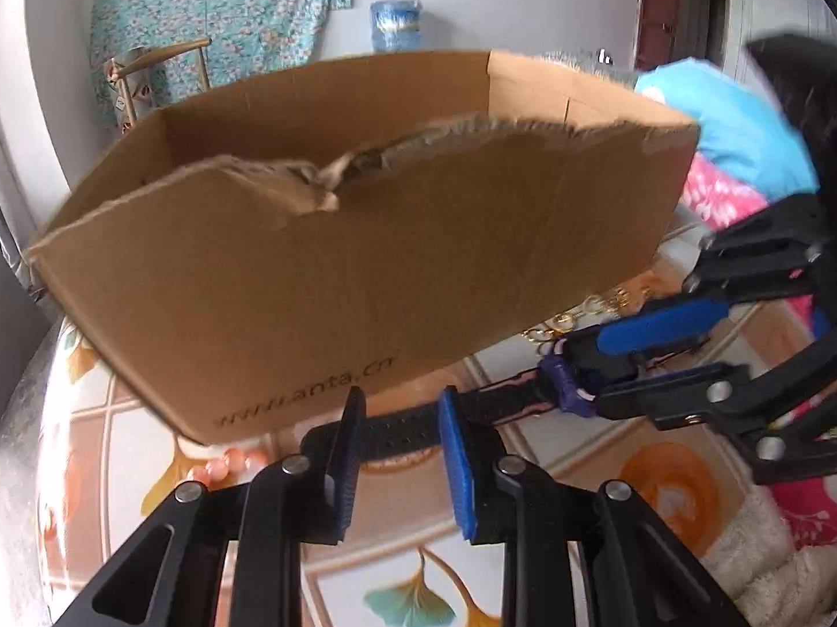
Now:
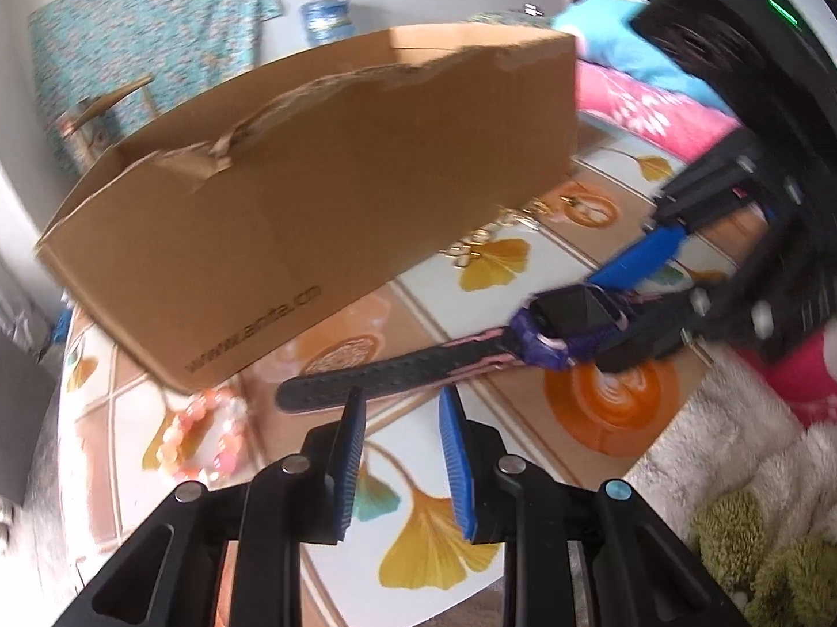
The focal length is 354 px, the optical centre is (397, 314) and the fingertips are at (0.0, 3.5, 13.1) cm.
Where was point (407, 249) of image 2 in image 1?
[491, 325]
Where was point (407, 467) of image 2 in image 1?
[466, 582]
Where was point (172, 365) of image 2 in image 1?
[195, 417]
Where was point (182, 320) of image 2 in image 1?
[219, 370]
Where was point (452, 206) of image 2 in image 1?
[545, 284]
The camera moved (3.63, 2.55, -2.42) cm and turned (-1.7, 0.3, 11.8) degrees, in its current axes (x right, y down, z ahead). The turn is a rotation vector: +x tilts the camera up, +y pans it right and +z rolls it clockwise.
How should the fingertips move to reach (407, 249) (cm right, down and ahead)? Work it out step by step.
Match in image 1: (491, 325)
Lens distortion: small
Without the rotation = (491, 325) rotated by (1.7, -0.3, -11.8) degrees = (488, 295)
Disparity in x = 488 - 407 = 81 px
Pixels from centre = 488 - 397 = 91 px
Depth = (focal length · move right - pixels from centre · move ahead) / disparity = (354 · 3.63 - 91 · (-2.42)) / 81 = (1285.02 - (-220.22)) / 81 = 1505.24 / 81 = 18.6 cm
Right of the camera = (x - centre x) · depth / focal length = (407 - 397) · 18.6 / 354 = 0.5 cm
Down from the camera = (y - centre y) · depth / focal length = (249 - 314) · 18.6 / 354 = -3.4 cm
From the fingertips = (right, down, depth) - fingertips = (0.5, -3.4, 18.6) - (0.0, 3.5, 13.1) = (0.5, -6.9, 5.5) cm
Between the fingers? no
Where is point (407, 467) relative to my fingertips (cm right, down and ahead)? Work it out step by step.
Match in image 1: (466, 582)
Lens distortion: too large to triangulate
Depth ≈ 11.7 cm
Right of the camera ≈ 0.4 cm
Down from the camera ≈ 5.4 cm
From the fingertips = (right, down, depth) - fingertips = (0.4, 5.4, 11.7) - (0.0, 3.5, 13.1) = (0.4, 1.9, -1.4) cm
Between the fingers? maybe
